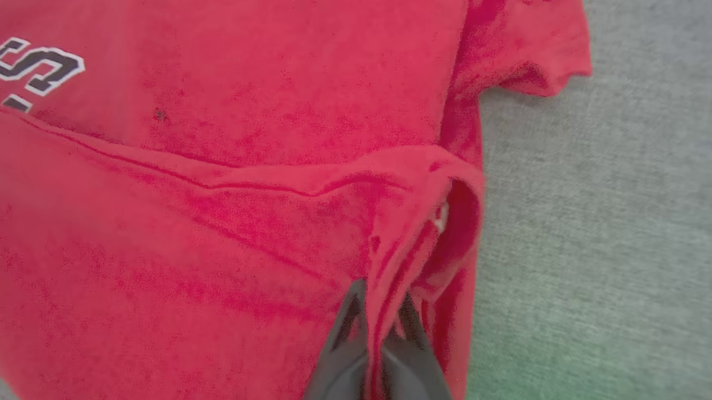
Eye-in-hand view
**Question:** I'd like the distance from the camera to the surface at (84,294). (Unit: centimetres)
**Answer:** 13.5 centimetres

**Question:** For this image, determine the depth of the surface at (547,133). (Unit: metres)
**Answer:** 0.132 metres

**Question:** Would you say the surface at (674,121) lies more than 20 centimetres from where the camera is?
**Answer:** no

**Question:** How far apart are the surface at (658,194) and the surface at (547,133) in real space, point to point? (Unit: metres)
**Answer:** 0.038 metres

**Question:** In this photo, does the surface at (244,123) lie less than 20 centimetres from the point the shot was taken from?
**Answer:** yes

